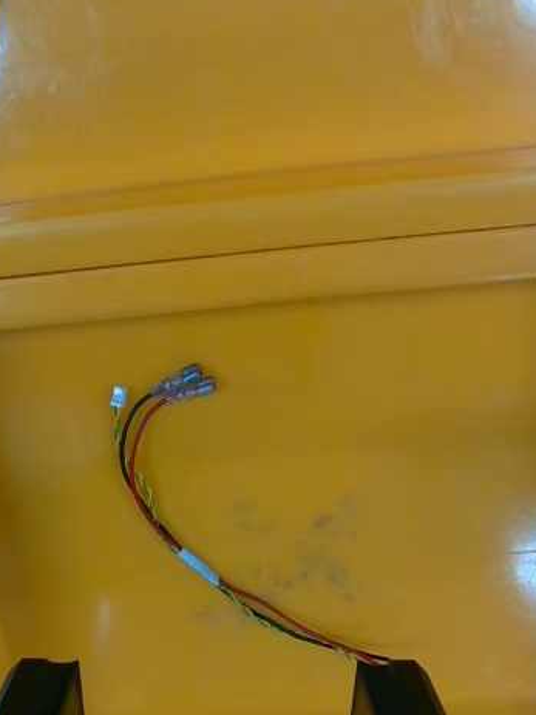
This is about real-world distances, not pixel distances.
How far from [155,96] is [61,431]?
139mm

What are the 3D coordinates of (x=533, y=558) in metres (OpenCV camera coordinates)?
(0.120, 0.091, 0.280)

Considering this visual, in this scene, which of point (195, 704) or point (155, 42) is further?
point (195, 704)

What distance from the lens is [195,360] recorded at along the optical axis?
0.247 m

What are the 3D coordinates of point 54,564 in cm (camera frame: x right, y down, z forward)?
(-9.9, 9.7, 27.4)

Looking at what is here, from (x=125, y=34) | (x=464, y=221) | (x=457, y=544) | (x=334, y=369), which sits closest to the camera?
(x=464, y=221)

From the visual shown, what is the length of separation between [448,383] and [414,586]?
0.325 ft

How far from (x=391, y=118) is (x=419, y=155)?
1.7cm

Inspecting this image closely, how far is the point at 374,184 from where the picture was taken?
0.169 m

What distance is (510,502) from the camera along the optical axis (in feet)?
0.889

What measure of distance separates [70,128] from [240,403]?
4.86 inches

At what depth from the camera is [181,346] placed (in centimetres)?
24.5

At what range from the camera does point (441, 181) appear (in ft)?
0.553

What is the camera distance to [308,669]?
0.968 ft

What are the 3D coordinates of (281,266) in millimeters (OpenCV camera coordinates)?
(4, -25, 173)

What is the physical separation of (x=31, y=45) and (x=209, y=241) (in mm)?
109

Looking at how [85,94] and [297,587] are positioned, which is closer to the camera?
[85,94]

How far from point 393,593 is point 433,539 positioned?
1.30 inches

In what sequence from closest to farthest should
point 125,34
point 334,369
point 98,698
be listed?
point 125,34, point 334,369, point 98,698

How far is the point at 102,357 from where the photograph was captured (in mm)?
246

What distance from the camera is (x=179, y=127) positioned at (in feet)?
0.725

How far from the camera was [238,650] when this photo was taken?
0.953 feet

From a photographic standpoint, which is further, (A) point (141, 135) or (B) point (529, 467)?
(B) point (529, 467)
